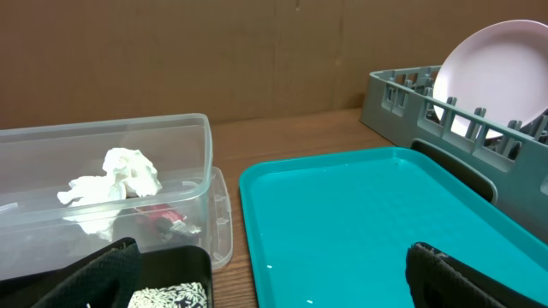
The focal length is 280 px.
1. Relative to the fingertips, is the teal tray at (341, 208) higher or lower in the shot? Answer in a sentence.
The teal tray at (341, 208) is higher in the shot.
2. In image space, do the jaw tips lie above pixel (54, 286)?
Yes.
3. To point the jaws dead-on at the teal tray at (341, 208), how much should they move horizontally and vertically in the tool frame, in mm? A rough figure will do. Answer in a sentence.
Go 86 mm to the right and 149 mm down.
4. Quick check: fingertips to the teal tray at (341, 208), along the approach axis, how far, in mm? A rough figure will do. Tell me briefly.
The teal tray: 224 mm.
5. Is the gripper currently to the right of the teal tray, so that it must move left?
No
